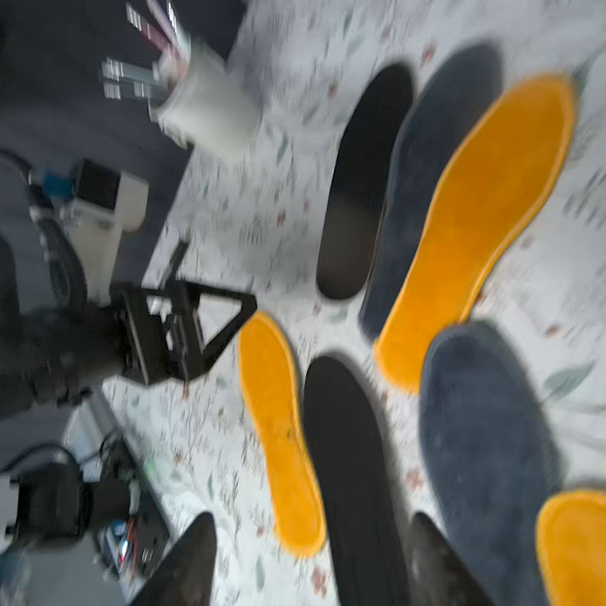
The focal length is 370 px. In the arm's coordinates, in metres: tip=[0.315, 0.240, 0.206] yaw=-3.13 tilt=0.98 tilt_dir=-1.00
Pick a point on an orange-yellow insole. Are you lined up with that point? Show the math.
Orange-yellow insole: at (496, 183)
Going straight down, the gripper lands at: (497, 485)
Error right in the image ≈ 0.028 m
Error up in the image ≈ 0.194 m
Image right, in the arm's axes = (cos(yaw), sin(yaw)) = (cos(-3.13), sin(-3.13)) = (-1.000, -0.012)
Image up, in the arm's axes = (-sin(yaw), cos(yaw)) = (0.012, -1.000)
Move = error right × image right + error up × image up = 0.028 × (-1.000, -0.012) + 0.194 × (0.012, -1.000) = (-0.026, -0.194) m
Target = tip + move = (0.315, 0.240) + (-0.026, -0.194) = (0.289, 0.046) m
Distance to move = √((-0.026)² + (-0.194)²) = 0.196 m
Lined up (within 0.02 m)? 0.196 ≥ 0.02, so no
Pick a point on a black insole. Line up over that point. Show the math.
Black insole: at (361, 167)
Going straight down, the gripper lands at: (497, 485)
Error right in the image ≈ -0.087 m
Error up in the image ≈ 0.267 m
Image right, in the arm's axes = (cos(yaw), sin(yaw)) = (cos(-3.13), sin(-3.13)) = (-1.000, -0.012)
Image up, in the arm's axes = (-sin(yaw), cos(yaw)) = (0.012, -1.000)
Move = error right × image right + error up × image up = -0.087 × (-1.000, -0.012) + 0.267 × (0.012, -1.000) = (0.090, -0.266) m
Target = tip + move = (0.315, 0.240) + (0.090, -0.266) = (0.405, -0.026) m
Distance to move = √(0.090² + (-0.266)²) = 0.281 m
Already lined up (within 0.02 m)? 0.281 ≥ 0.02, so no
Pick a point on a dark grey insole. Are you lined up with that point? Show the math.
Dark grey insole: at (464, 87)
Going straight down, the gripper lands at: (497, 485)
Error right in the image ≈ 0.015 m (as if seen from straight overhead; perspective puts the point's pixel left of the landing spot)
Error up in the image ≈ 0.289 m
Image right, in the arm's axes = (cos(yaw), sin(yaw)) = (cos(-3.13), sin(-3.13)) = (-1.000, -0.012)
Image up, in the arm's axes = (-sin(yaw), cos(yaw)) = (0.012, -1.000)
Move = error right × image right + error up × image up = 0.015 × (-1.000, -0.012) + 0.289 × (0.012, -1.000) = (-0.012, -0.289) m
Target = tip + move = (0.315, 0.240) + (-0.012, -0.289) = (0.303, -0.049) m
Distance to move = √((-0.012)² + (-0.289)²) = 0.289 m
Lined up (within 0.02 m)? 0.289 ≥ 0.02, so no
